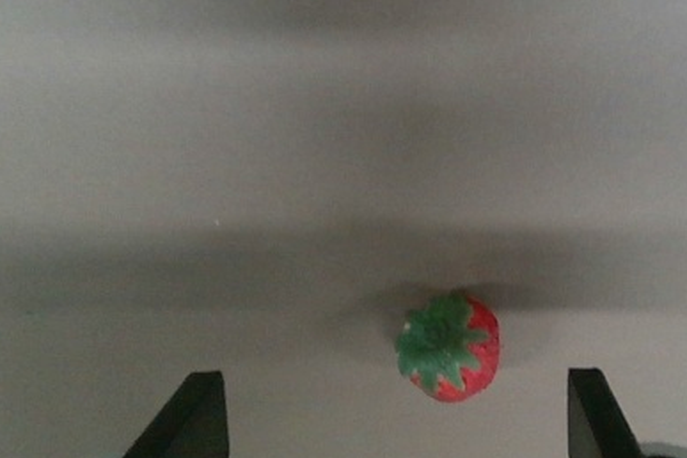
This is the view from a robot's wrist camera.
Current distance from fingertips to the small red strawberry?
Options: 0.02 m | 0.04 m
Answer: 0.04 m
